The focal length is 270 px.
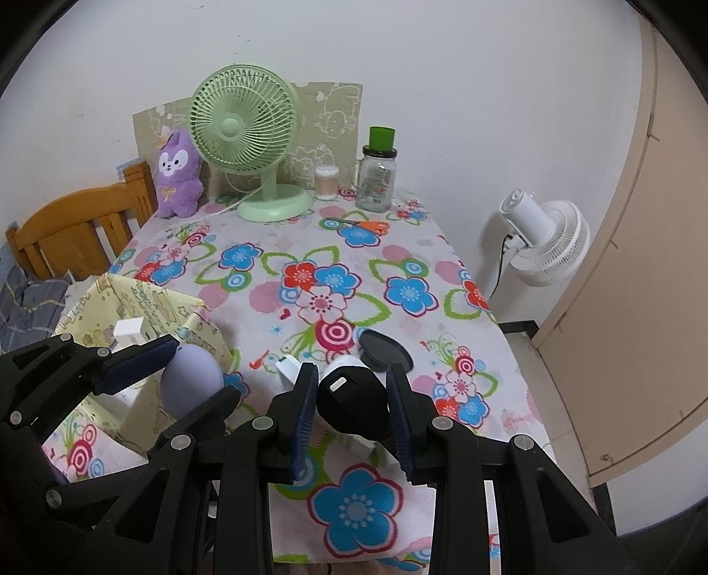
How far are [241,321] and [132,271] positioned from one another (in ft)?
0.983

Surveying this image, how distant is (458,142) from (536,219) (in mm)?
296

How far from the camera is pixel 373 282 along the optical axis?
0.414m

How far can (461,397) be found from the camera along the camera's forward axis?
11.19 inches

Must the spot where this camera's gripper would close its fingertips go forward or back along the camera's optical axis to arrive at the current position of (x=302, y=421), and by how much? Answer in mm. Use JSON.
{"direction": "back", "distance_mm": 46}

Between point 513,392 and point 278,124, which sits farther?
point 278,124

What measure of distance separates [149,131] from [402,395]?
2.671 feet

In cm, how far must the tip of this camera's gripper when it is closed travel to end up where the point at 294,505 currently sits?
17.0

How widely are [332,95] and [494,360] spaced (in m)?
0.636

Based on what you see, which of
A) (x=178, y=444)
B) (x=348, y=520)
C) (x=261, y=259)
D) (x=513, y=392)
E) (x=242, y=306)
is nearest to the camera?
(x=178, y=444)

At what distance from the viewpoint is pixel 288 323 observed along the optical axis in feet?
1.141

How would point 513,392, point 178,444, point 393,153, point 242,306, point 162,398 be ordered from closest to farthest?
point 178,444 → point 162,398 → point 513,392 → point 242,306 → point 393,153

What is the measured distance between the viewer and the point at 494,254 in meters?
0.890

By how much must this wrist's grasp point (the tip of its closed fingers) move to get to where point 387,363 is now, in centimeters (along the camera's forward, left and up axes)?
(15.0, -3.6, -2.7)

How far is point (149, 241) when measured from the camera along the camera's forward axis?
47.6 centimetres

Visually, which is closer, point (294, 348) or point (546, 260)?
point (294, 348)

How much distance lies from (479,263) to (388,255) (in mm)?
608

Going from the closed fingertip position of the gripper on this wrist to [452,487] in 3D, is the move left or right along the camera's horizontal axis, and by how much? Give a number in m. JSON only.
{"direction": "right", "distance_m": 0.023}

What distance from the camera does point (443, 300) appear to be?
0.396 metres

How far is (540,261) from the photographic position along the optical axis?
60.6cm

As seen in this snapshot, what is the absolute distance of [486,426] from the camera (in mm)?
258

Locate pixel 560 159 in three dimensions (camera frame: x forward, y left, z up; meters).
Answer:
(0.605, -0.690, 0.476)

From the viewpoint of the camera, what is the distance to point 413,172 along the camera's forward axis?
665 mm

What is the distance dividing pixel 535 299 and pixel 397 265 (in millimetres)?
1061

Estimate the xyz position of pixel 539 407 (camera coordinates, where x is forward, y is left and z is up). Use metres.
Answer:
(1.020, -0.911, -0.508)

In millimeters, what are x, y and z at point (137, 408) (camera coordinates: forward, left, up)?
(150, 165, -81)
